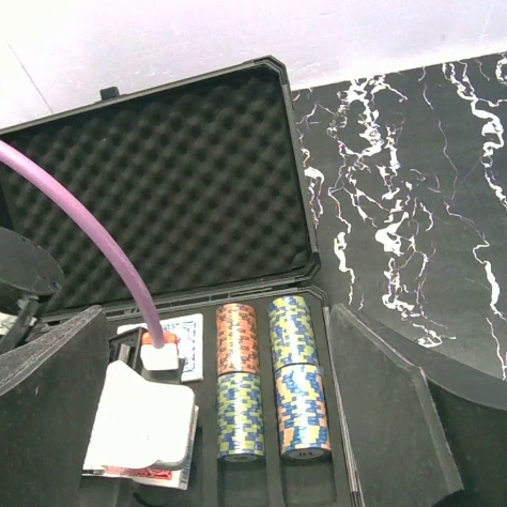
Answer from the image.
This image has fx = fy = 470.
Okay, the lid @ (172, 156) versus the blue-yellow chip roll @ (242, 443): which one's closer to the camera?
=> the blue-yellow chip roll
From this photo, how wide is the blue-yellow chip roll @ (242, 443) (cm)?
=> 3.6 cm
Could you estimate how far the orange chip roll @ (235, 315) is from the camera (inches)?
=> 17.0 in
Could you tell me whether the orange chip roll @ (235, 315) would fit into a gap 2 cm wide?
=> no
